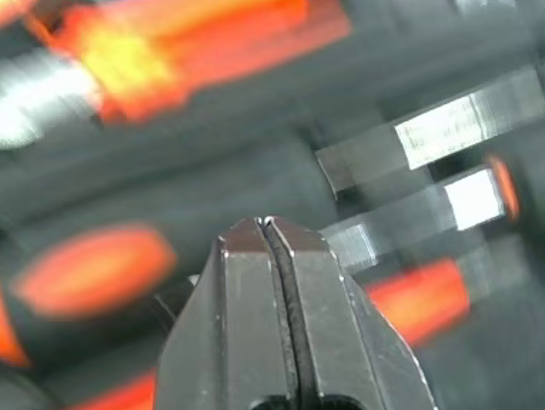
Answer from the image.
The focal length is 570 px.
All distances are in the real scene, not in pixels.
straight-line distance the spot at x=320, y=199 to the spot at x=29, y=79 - 10.0 centimetres
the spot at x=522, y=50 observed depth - 18.7 centimetres
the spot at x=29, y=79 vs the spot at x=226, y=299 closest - the spot at x=226, y=299
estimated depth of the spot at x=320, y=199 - 12.2 centimetres
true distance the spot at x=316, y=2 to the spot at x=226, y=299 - 16.0 centimetres
